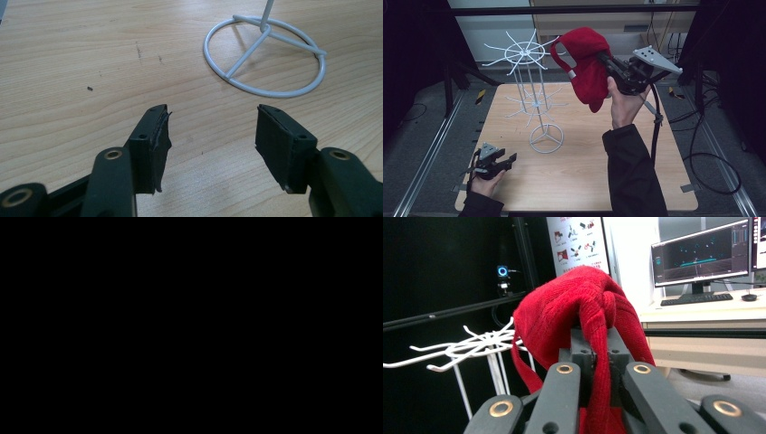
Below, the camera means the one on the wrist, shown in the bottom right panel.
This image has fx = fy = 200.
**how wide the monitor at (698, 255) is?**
1.1 feet

